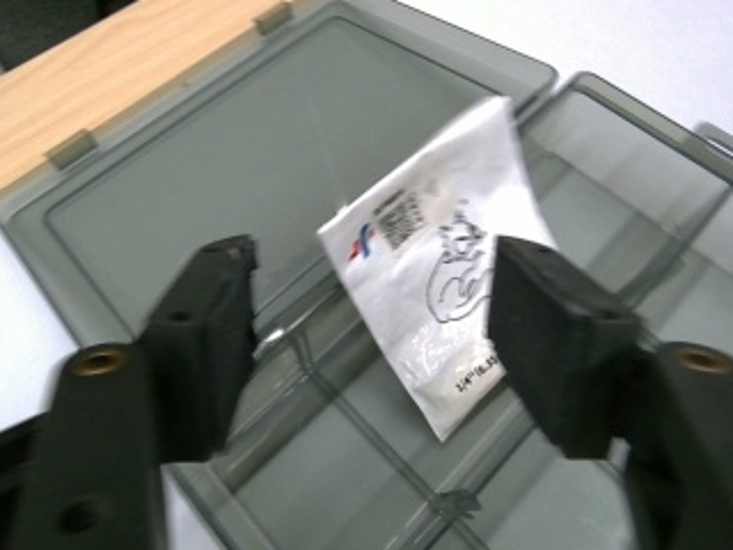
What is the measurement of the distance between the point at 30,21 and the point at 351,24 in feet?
4.231

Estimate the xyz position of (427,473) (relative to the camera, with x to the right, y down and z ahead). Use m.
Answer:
(0.019, 0.064, 0.162)

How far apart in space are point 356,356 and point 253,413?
0.041 metres

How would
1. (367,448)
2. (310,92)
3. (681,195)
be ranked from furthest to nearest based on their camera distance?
(310,92)
(681,195)
(367,448)

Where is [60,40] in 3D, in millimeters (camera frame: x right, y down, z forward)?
(-715, -549, 1117)

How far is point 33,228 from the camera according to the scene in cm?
18.7

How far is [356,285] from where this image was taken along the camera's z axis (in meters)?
0.144

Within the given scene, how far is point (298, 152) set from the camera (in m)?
0.214

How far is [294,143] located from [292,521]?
148mm

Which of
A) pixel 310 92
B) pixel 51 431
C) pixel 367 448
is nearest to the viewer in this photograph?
pixel 51 431

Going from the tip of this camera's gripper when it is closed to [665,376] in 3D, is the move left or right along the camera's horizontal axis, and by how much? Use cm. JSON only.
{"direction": "right", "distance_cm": 3.7}

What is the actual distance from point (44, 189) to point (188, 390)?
16.7 cm

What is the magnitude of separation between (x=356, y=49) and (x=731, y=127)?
0.579ft

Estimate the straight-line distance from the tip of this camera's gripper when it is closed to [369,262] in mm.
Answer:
34

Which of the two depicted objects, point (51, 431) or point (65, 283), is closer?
point (51, 431)

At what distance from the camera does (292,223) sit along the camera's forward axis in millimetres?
198

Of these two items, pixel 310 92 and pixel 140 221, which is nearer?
pixel 140 221

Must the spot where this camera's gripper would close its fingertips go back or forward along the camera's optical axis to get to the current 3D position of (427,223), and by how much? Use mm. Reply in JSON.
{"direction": "forward", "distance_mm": 44}

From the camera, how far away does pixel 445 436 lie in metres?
0.165

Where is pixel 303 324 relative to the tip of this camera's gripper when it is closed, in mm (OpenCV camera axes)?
(-24, 13, 41)

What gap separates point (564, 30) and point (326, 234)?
0.202 metres

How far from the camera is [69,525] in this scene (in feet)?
0.161

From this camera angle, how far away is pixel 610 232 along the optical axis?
0.205 metres

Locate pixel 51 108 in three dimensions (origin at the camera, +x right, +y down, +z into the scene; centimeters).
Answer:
(-16.8, -8.8, 25.5)

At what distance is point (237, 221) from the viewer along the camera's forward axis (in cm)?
19.8

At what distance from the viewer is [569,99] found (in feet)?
0.631
